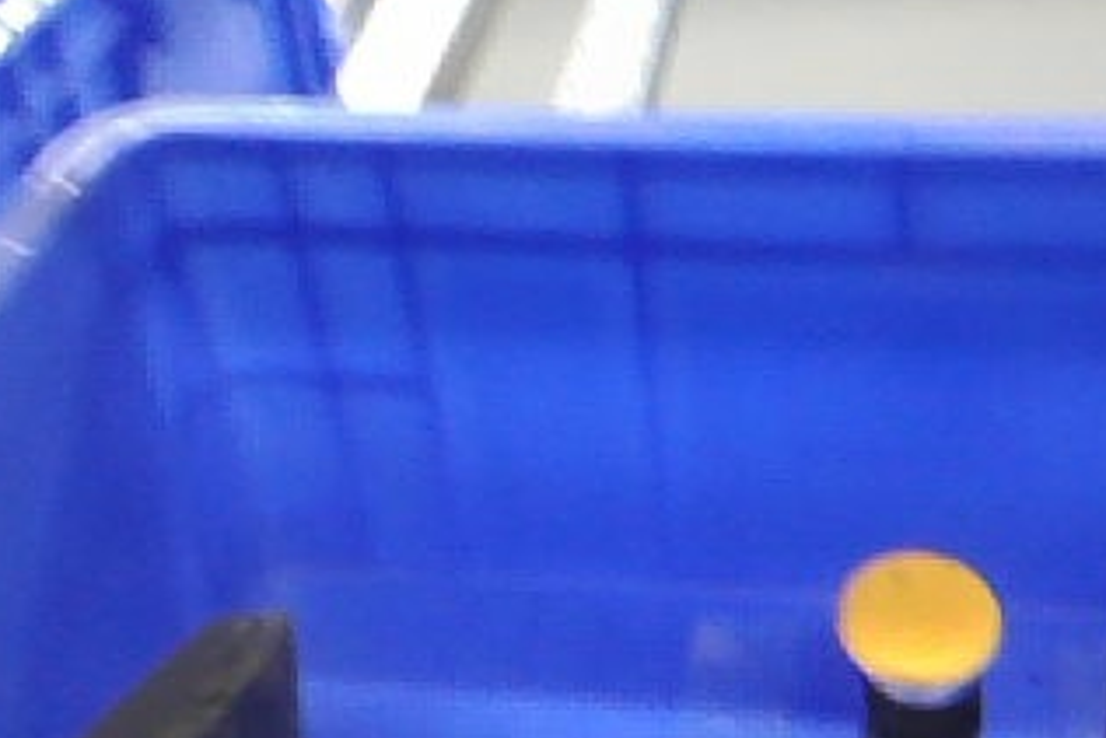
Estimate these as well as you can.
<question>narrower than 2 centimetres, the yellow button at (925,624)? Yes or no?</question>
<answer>No.</answer>
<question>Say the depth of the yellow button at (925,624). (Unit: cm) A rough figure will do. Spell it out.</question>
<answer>Forty-one centimetres.</answer>
